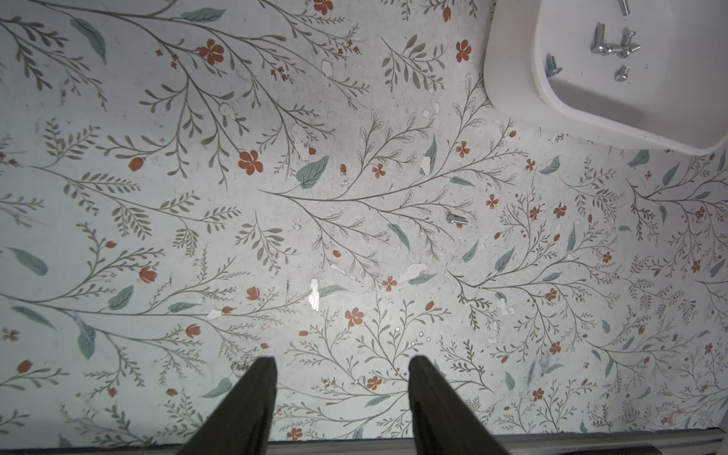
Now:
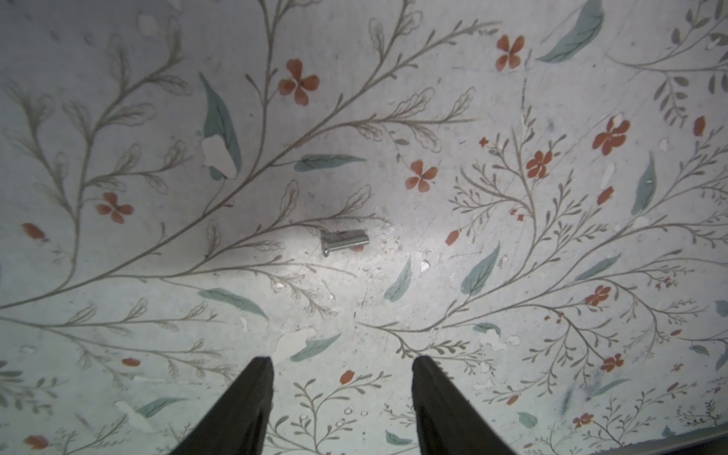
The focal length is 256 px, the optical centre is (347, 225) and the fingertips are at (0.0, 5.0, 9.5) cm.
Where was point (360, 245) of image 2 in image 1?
[461, 224]
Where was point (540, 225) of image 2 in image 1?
[531, 243]
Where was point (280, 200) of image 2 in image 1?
[439, 191]
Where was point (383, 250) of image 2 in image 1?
[469, 231]
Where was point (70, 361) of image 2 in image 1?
[310, 241]
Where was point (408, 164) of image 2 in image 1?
[489, 194]
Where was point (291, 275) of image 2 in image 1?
[429, 229]
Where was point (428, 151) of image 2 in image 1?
[497, 192]
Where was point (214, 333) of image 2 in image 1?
[382, 250]
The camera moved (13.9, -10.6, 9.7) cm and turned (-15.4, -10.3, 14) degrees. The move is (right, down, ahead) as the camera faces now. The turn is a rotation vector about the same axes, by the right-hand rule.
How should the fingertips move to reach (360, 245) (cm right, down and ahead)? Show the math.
Match in image 1: (461, 224)
Lens distortion: small
Corrected for the turn = (461, 224) rotated by (15.4, 10.3, -14) degrees = (517, 111)
Shift in x = 517 - 360 = 157 px
Pixels from centre = 517 - 347 = 170 px
Depth = (focal length * move right - pixels from centre * move ahead) / shift = (256 * 13.9 - 170 * 9.7) / 157 = (3558.4 - 1649) / 157 = 1909.4 / 157 = 12.2 cm
Right of the camera = (x - centre x) * depth / focal length = (360 - 347) * 12.2 / 256 = 0.6 cm
Down from the camera = (y - centre y) * depth / focal length = (245 - 225) * 12.2 / 256 = 1.0 cm
From the fingertips = (right, down, depth) - fingertips = (0.6, 1.0, 12.2) - (0.0, 5.0, 9.5) = (0.6, -4.0, 2.7) cm
Between the fingers? no
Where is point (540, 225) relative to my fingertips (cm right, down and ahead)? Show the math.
Match in image 1: (531, 243)
Lens distortion: small
Corrected for the turn = (531, 243) rotated by (15.4, 10.3, -14) degrees = (613, 109)
Shift in y = 109 - 225 = -116 px
Pixels from centre = 109 - 225 = -116 px
Depth = (focal length * move down - pixels from centre * move ahead) / shift = (256 * (-10.6) - (-116) * 9.7) / (-116) = (-2713.6 - (-1125.2)) / (-116) = -1588.4 / (-116) = 13.7 cm
Right of the camera = (x - centre x) * depth / focal length = (540 - 347) * 13.7 / 256 = 10.3 cm
Down from the camera = (y - centre y) * depth / focal length = (225 - 225) * 13.7 / 256 = 0.0 cm
From the fingertips = (right, down, depth) - fingertips = (10.3, 0.0, 13.7) - (0.0, 5.0, 9.5) = (10.3, -5.0, 4.2) cm
Between the fingers? no
